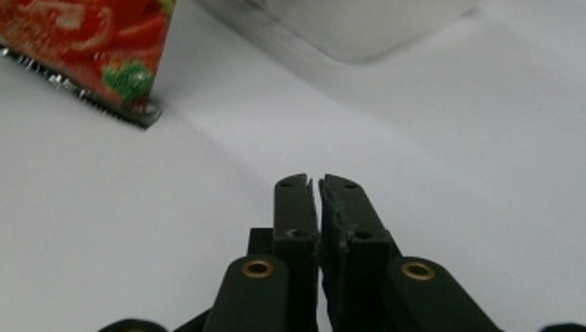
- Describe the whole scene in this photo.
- A black gripper with two nearly closed jaws reaches in from the bottom over a plain white surface. At the top left is part of a shiny red packet with a green detail printed on it. A whitish, translucent-looking object with a rounded corner, perhaps a container, is partly visible at the top.
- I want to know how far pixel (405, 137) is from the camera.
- roughly 7.6 inches
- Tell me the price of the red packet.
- I can't tell the packet's price from this photo.
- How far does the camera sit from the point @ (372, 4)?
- roughly 8.2 inches
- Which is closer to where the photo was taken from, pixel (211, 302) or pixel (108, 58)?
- pixel (211, 302)
